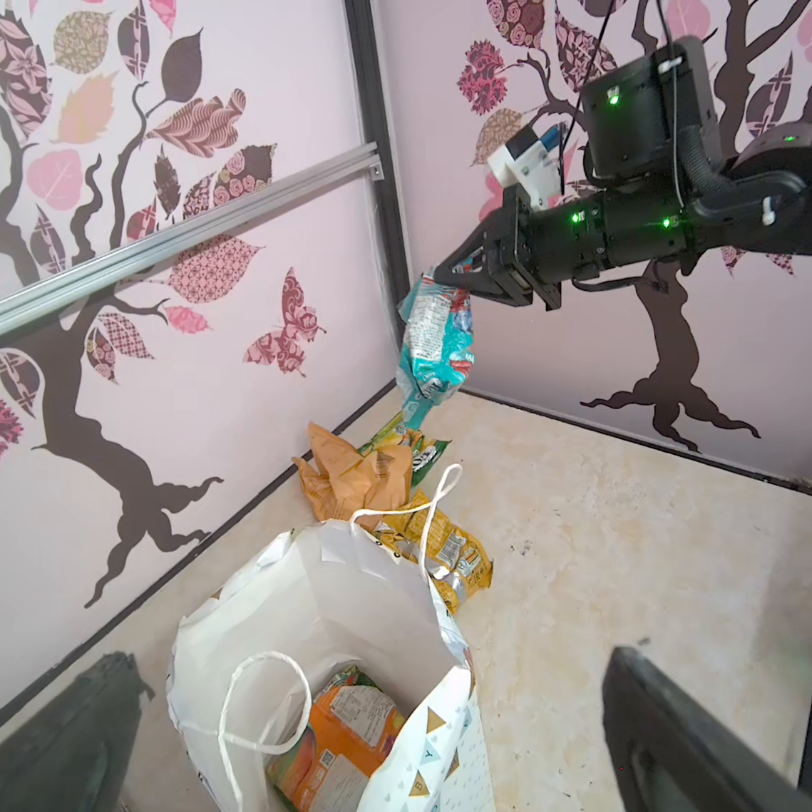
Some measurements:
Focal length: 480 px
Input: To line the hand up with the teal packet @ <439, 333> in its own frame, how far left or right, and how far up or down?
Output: Right by 7.6 cm; down by 5.5 cm
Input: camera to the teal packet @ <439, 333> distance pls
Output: 44.8 cm
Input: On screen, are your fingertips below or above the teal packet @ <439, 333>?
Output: Below
